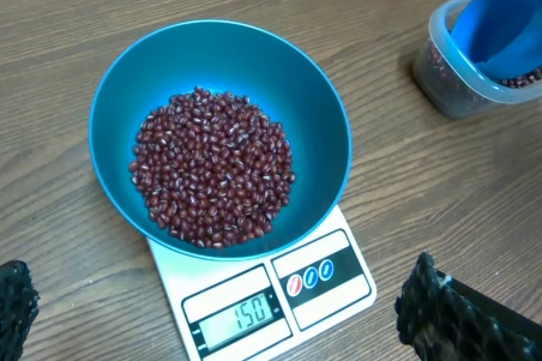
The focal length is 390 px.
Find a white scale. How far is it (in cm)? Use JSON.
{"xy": [254, 306], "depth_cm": 28.3}
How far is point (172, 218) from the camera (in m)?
0.265
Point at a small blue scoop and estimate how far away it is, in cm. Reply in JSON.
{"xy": [510, 29], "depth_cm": 34.2}
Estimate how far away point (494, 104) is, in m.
0.358
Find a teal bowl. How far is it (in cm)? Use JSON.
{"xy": [222, 55], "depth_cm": 30.1}
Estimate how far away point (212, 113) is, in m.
0.308
